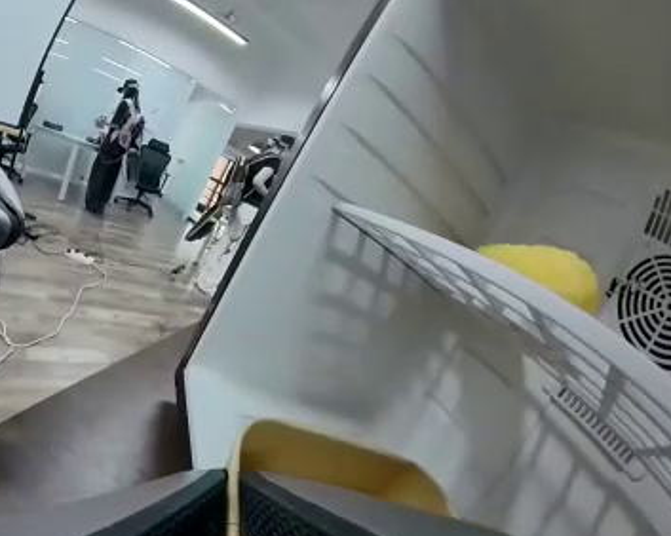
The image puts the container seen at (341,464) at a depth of fifteen centimetres.
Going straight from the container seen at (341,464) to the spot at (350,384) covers fourteen centimetres.
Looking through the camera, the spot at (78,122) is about two hundred eighty-two centimetres away.
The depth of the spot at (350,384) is twenty-eight centimetres.
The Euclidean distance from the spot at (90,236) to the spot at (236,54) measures three hundred seventy-eight centimetres.
